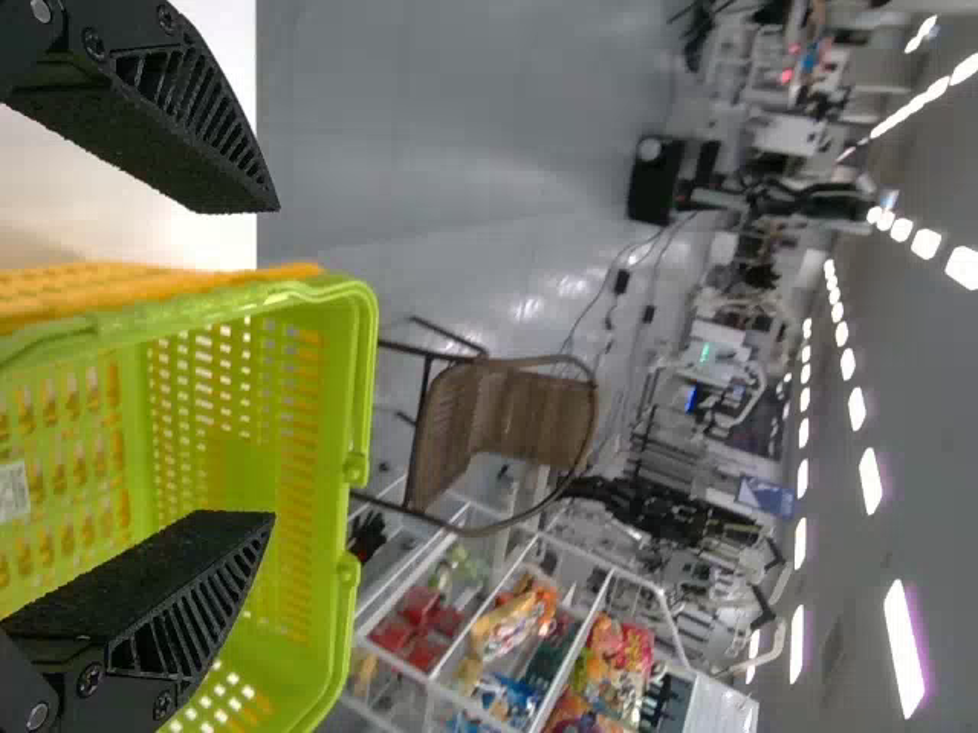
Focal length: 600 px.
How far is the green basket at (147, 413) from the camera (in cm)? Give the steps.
Actual size ~ 22.0 cm
Opposite edges: (29, 503), (347, 503)
Size in the image = 347 - 29 = 318 px
Distance from the camera = focal length * actual size / size in the image = 600 * 22.0 / 318 = 41.5 cm
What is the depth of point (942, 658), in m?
3.765
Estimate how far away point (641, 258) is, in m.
5.178
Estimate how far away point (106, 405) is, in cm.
43.6
